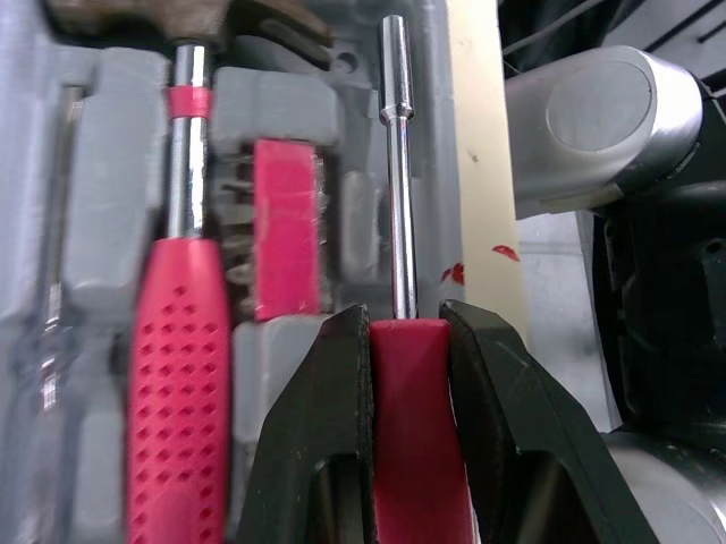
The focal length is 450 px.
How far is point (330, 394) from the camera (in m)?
0.07
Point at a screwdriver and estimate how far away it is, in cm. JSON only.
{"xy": [420, 473], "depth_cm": 8.1}
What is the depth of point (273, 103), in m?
0.12
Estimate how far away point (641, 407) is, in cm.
26.3
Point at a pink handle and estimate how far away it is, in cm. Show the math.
Pixel: (179, 357)
Edges: (129, 390), (229, 394)
Size in the image = √((229 − 129)² + (394 − 390)²) = 100 px
Actual size ≈ 2.3 cm
Depth = focal length × actual size ÷ size in the image = 450 × 2.3 ÷ 100 = 10.3 cm
